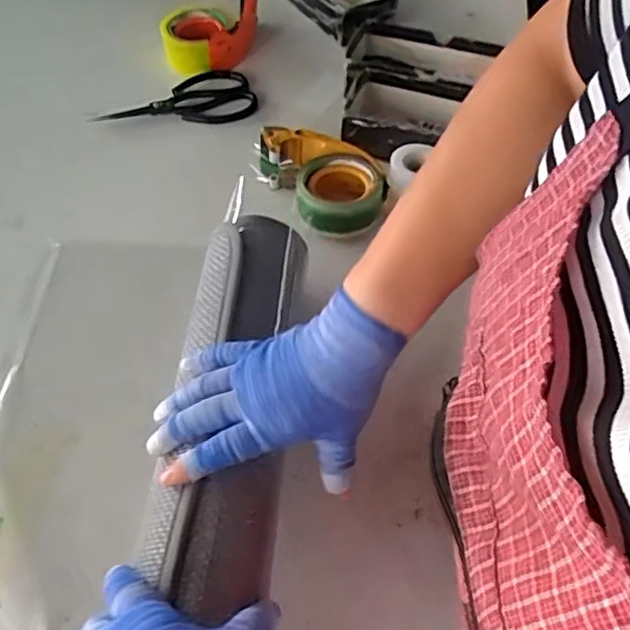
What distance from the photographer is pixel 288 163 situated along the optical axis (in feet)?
2.407

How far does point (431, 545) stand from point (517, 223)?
297 millimetres

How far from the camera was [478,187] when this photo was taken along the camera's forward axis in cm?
40.2

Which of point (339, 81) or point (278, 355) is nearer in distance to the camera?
point (278, 355)

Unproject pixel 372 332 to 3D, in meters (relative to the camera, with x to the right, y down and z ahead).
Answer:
(0.037, 0.011, 0.404)

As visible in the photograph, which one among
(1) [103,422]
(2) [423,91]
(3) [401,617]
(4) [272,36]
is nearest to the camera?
(3) [401,617]

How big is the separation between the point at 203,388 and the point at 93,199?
50.9cm

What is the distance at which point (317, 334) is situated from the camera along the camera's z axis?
422 mm

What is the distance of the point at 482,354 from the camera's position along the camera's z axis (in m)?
0.298

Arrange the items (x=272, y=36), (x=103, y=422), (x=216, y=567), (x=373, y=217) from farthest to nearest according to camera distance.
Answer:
(x=272, y=36)
(x=373, y=217)
(x=103, y=422)
(x=216, y=567)

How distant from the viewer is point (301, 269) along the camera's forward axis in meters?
0.601

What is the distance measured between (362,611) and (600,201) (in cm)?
35.9

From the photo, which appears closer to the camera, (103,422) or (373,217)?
(103,422)

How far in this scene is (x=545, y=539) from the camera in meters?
0.224

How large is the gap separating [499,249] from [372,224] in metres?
0.386

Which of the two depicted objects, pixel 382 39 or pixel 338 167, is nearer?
pixel 338 167

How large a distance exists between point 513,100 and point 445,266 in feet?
0.365

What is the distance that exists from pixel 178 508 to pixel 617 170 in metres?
0.328

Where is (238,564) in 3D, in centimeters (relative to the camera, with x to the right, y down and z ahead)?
(-5.0, 16.2, 40.7)

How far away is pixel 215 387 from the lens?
44.8cm

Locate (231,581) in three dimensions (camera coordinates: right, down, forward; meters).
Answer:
(-0.054, 0.171, 0.400)

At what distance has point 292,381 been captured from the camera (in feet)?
1.366

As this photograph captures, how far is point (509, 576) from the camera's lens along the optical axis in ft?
0.771
